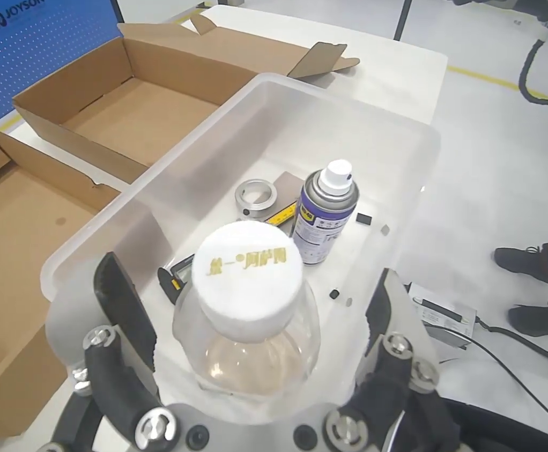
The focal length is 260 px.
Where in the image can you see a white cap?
(247, 281)

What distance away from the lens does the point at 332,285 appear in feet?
0.852

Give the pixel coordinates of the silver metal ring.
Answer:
(257, 195)

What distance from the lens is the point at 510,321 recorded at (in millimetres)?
940

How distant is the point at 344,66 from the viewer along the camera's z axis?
506 mm

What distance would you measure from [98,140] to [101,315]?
15.27 inches

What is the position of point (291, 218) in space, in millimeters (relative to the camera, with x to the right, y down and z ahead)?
(21, -8, 303)

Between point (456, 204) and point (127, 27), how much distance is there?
4.749 ft

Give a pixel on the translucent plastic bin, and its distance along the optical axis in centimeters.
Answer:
(342, 104), 27.7 centimeters

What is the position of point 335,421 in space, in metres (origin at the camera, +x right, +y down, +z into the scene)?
(0.015, 0.046, 0.056)

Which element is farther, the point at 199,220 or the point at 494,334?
the point at 494,334

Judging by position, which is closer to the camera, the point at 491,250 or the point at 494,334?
the point at 494,334

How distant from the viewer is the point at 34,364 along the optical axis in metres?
0.155

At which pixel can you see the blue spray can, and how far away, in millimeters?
[323, 221], 204 millimeters

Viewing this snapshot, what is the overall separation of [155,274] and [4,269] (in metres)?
0.177

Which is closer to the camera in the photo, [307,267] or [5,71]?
[307,267]

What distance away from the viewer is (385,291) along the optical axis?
10.9 centimetres

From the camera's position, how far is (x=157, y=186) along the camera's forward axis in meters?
0.209

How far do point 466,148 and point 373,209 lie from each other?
166.0 cm

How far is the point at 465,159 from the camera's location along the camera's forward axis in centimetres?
151.7

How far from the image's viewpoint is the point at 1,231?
10.62 inches
